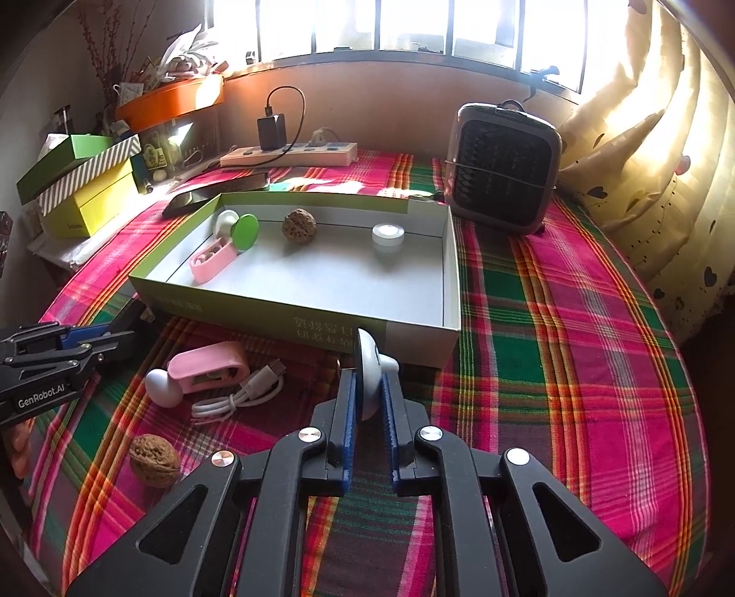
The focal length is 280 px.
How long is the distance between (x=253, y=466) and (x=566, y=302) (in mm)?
257

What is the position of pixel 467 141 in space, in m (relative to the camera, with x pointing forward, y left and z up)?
(0.232, -0.101, 0.165)

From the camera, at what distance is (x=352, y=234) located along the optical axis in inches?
10.14

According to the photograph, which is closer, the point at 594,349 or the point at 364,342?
the point at 364,342

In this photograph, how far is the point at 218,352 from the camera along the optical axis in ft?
0.46

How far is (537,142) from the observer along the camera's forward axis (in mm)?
197

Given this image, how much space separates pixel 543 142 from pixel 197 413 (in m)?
0.34

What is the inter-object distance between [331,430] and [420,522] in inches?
2.96

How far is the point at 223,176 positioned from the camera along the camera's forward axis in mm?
423

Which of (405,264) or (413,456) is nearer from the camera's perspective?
(413,456)

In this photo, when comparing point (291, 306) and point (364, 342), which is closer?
point (364, 342)

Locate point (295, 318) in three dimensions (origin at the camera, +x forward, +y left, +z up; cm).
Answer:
(15.2, 3.8, -0.5)

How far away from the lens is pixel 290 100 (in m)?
0.49

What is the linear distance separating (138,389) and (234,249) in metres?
0.14

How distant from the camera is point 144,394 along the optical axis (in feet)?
0.46

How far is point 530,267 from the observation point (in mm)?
234

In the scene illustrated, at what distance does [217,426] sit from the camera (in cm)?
13.2

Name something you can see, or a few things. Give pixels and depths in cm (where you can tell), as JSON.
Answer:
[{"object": "small heater", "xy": [503, 170], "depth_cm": 23.2}, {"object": "white round gadget", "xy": [368, 372], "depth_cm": 11.2}, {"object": "shallow green-sided box", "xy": [317, 322], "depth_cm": 15.1}, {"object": "pink case", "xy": [209, 368], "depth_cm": 13.3}, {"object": "coiled white cable", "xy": [239, 397]}]
